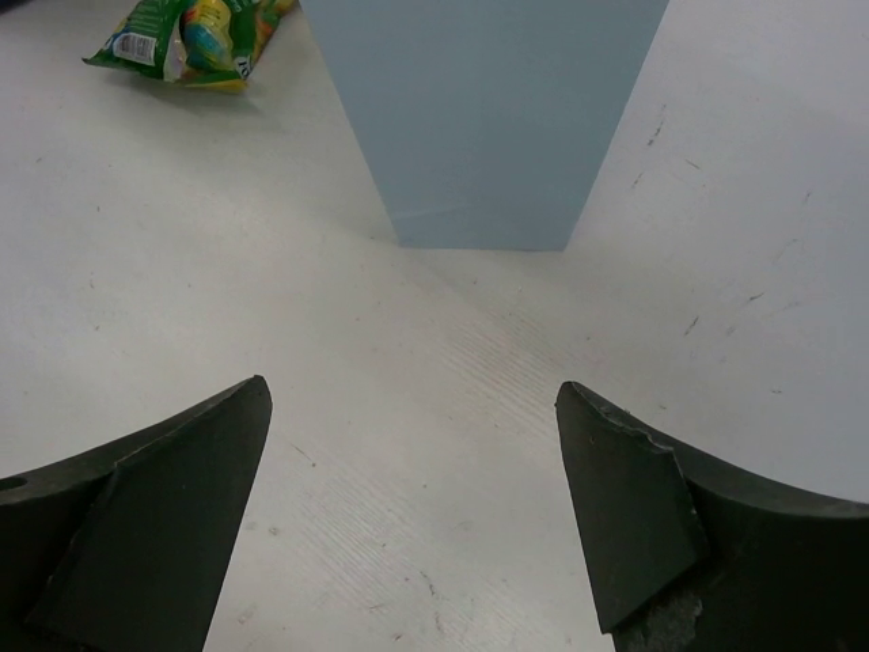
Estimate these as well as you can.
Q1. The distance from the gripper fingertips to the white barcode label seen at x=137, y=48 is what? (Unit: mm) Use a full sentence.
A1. The straight-line distance between the gripper tips and the white barcode label seen at x=137, y=48 is 371 millimetres.

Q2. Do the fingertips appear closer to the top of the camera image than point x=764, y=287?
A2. No.

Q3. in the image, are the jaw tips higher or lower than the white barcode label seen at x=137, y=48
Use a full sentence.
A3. The jaw tips are lower in the image.

